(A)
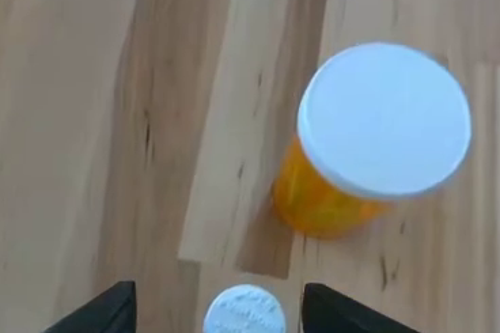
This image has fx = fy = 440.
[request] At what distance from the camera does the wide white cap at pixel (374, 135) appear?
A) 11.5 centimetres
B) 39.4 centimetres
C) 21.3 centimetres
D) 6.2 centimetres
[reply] A)
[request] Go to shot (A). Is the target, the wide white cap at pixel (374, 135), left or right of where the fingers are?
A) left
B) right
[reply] B)
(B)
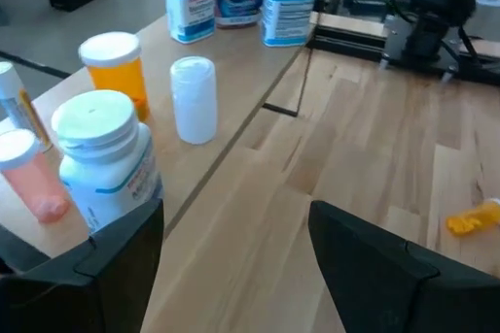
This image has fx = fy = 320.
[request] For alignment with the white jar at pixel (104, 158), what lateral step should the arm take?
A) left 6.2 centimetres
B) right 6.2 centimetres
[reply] A)
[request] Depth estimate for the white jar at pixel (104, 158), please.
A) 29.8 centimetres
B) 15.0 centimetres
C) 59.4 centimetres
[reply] B)
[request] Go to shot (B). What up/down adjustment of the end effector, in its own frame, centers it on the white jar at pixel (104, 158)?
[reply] Up 0.5 centimetres.
